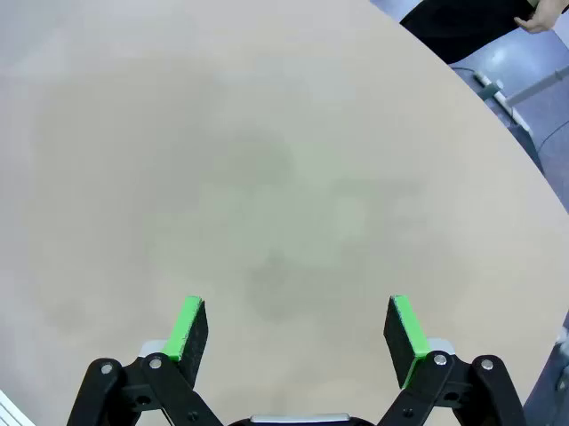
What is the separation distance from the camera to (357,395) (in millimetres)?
260

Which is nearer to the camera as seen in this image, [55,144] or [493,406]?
[493,406]

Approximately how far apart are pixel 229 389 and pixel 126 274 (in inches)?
5.04

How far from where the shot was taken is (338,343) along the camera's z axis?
26.3 cm

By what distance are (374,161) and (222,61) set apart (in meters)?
0.17

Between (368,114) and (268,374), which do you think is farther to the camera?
(368,114)

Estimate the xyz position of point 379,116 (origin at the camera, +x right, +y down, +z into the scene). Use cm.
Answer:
(9.1, -10.0, 29.7)

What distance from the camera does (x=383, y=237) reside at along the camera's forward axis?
0.28 metres

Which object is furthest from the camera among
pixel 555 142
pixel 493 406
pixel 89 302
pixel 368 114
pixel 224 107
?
pixel 555 142

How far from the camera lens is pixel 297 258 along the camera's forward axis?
10.46 inches

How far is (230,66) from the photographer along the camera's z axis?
277mm

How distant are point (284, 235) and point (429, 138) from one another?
0.600 ft

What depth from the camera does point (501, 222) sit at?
311 millimetres

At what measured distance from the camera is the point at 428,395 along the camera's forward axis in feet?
0.25

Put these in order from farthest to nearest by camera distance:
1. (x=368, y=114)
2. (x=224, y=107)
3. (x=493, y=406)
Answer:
1. (x=368, y=114)
2. (x=224, y=107)
3. (x=493, y=406)

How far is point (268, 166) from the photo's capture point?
0.27 m

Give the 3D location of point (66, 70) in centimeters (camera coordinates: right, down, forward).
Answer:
(-22.3, -15.1, 24.8)

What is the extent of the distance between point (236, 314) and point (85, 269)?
0.13 meters

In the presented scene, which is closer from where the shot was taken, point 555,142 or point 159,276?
point 159,276

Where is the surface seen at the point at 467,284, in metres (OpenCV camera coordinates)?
(0.187, 0.068, 0.293)

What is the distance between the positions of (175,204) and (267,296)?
0.349ft

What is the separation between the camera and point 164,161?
256mm

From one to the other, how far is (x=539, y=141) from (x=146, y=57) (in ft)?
6.87
